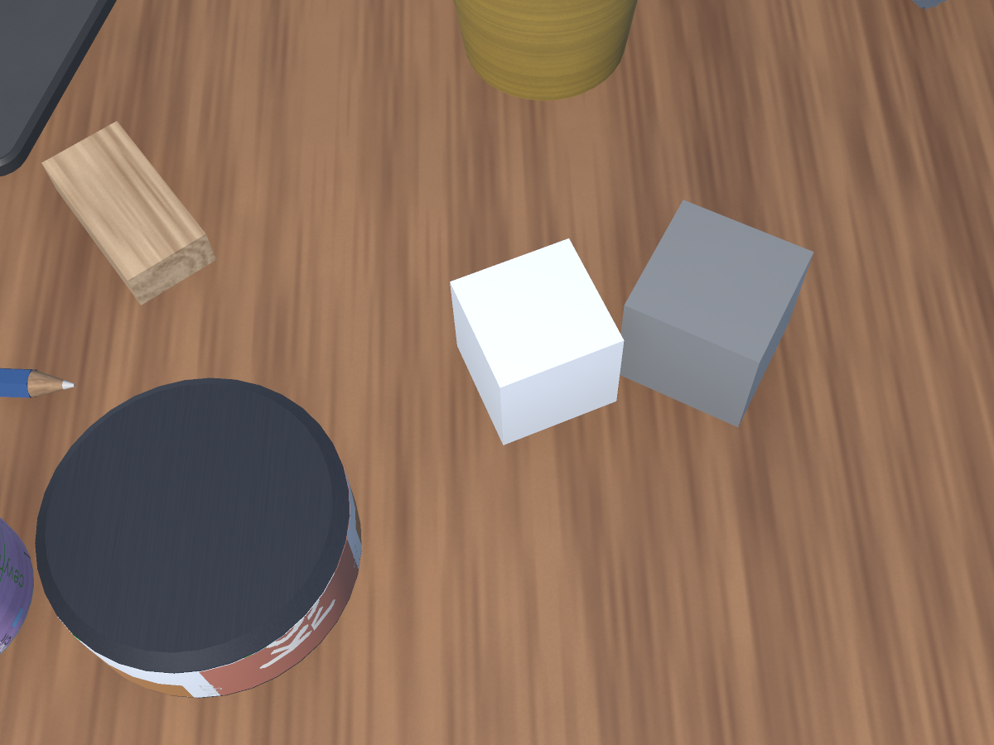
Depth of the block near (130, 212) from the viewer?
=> Approximately 405 mm.
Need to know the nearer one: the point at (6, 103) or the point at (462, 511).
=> The point at (462, 511).
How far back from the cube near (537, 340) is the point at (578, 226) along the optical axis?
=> Approximately 64 mm.
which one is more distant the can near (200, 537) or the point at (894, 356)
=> The point at (894, 356).
